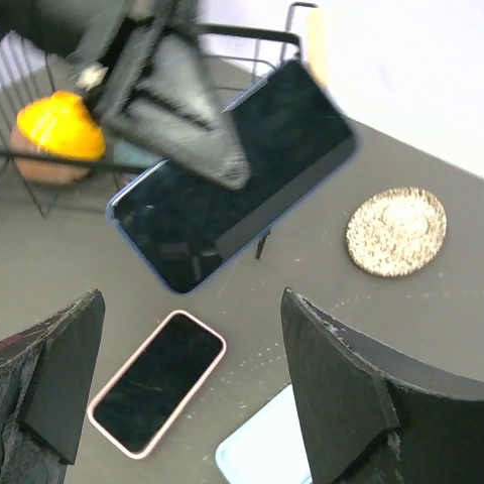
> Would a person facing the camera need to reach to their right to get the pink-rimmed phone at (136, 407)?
Yes.
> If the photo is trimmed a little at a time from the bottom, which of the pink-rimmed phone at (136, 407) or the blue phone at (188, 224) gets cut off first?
The pink-rimmed phone.
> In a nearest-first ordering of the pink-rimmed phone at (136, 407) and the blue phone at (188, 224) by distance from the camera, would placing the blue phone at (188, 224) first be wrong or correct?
Correct.
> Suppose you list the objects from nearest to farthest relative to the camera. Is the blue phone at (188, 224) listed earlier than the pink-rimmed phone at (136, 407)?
Yes.
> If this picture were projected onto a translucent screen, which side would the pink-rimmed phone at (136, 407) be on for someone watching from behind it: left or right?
Right.
